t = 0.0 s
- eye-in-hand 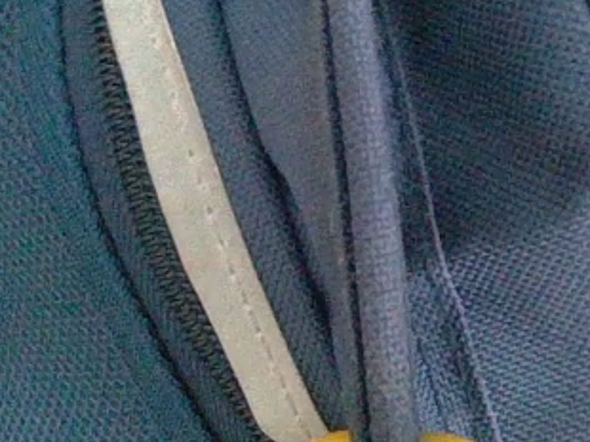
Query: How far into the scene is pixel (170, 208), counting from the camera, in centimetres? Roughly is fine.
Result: 10 cm
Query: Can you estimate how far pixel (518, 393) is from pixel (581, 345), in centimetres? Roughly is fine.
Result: 1 cm
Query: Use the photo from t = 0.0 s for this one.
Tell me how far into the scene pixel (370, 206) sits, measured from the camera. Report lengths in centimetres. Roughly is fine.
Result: 7 cm
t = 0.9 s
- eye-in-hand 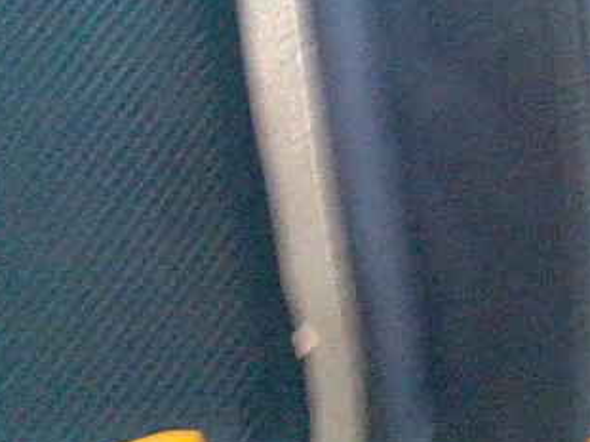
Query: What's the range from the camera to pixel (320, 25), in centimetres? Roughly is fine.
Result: 10 cm
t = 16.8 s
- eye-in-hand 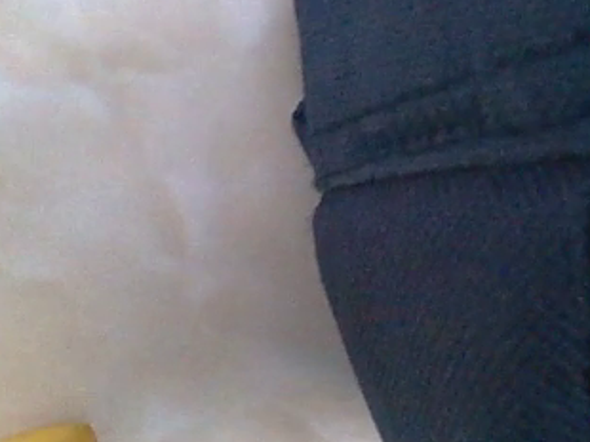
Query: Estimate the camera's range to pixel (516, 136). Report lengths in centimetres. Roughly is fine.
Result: 6 cm
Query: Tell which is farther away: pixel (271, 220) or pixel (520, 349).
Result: Pixel (271, 220)
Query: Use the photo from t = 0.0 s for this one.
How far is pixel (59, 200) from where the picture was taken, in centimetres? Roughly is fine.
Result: 11 cm
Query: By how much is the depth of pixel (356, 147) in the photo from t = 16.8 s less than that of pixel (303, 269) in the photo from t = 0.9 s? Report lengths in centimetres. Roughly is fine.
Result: 3 cm
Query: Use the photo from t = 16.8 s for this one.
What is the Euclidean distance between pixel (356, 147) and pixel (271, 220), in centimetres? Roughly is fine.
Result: 2 cm
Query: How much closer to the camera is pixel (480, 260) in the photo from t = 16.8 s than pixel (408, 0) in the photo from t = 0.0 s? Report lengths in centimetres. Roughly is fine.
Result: 3 cm
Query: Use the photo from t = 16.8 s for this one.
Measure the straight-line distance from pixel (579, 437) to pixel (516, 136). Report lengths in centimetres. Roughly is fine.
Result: 3 cm
